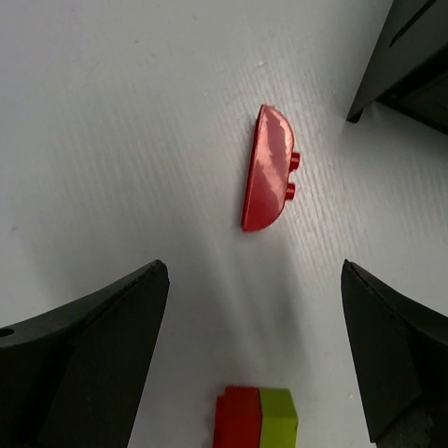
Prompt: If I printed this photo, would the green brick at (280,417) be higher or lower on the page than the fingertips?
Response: The green brick at (280,417) is lower in the photo.

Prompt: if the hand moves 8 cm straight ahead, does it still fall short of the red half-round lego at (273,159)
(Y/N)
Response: N.

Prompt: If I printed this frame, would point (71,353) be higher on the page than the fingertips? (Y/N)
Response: N.

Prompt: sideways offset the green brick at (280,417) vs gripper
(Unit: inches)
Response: Something like 0.5 in right.

